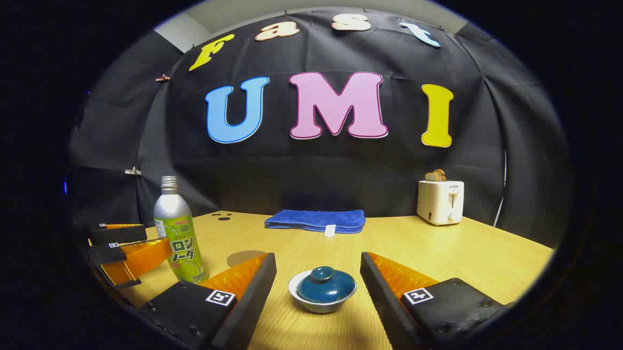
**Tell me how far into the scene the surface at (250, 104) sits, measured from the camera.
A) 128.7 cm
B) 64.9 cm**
B

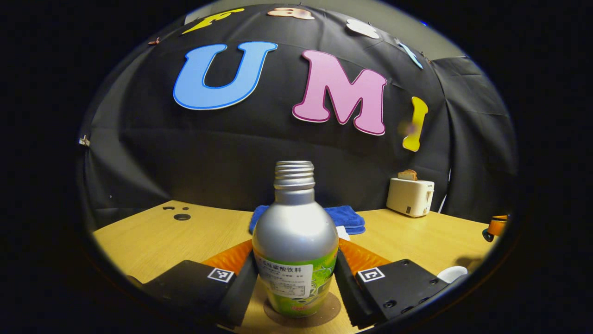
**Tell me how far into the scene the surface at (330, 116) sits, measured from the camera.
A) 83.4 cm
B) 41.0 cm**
B

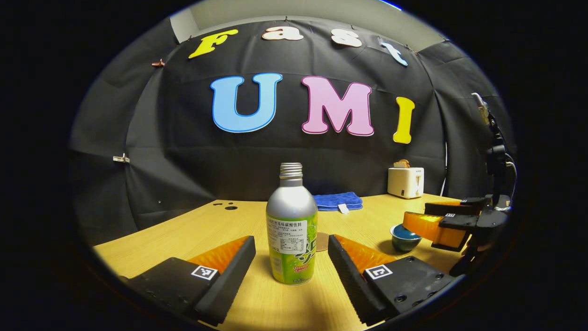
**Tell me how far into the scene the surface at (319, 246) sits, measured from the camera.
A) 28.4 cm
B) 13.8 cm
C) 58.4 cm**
A

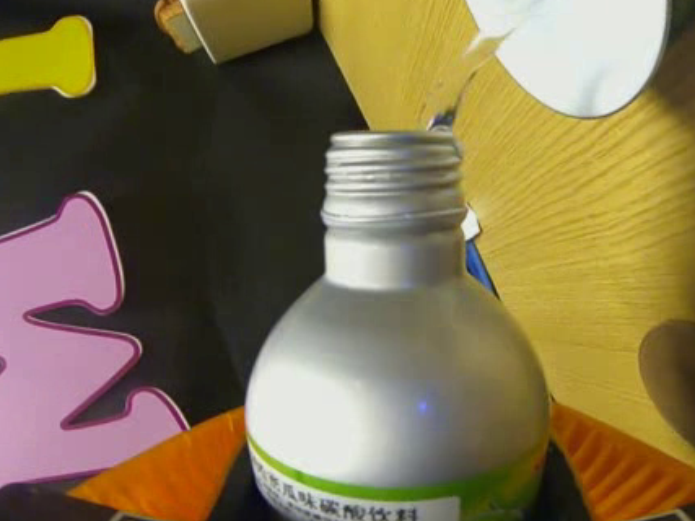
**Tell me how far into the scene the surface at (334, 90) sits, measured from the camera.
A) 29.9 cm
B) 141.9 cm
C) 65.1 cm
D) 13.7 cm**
C

